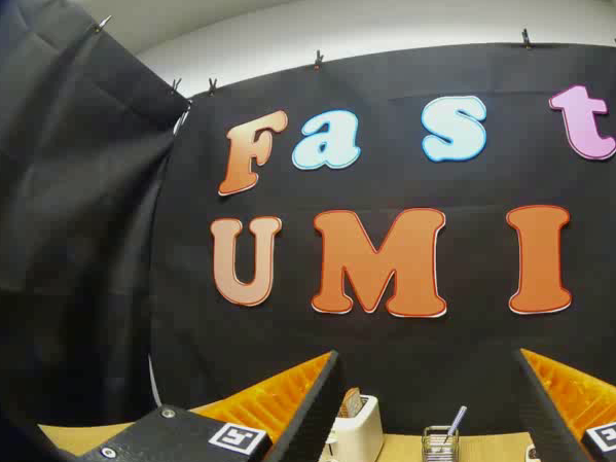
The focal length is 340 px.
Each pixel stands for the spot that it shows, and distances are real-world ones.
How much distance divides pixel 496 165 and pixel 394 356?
24.01 inches

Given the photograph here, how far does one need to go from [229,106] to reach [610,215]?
5.011 feet

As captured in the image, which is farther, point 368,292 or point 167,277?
point 167,277

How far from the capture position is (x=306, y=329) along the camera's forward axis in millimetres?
870

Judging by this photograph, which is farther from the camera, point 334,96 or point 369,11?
point 369,11

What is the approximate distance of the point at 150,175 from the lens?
139.9 cm

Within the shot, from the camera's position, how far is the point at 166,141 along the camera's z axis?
1529 millimetres

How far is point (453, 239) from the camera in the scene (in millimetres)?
739

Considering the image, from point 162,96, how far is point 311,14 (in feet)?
3.82

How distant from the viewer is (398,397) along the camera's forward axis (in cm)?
70.8

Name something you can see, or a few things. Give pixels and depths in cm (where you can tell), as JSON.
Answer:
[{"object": "small wire holder", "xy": [440, 448]}, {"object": "white toaster", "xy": [356, 437], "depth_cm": 50.2}]

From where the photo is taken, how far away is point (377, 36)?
1.57 meters

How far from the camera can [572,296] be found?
57.1 centimetres

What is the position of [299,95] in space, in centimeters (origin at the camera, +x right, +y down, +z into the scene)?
(-6.5, -58.7, 121.3)

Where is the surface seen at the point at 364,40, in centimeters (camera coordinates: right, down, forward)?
(22.1, -120.9, 159.5)

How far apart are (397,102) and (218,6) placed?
213.9cm

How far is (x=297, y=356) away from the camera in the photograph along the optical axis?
86.9 centimetres

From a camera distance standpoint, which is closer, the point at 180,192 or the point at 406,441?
the point at 406,441
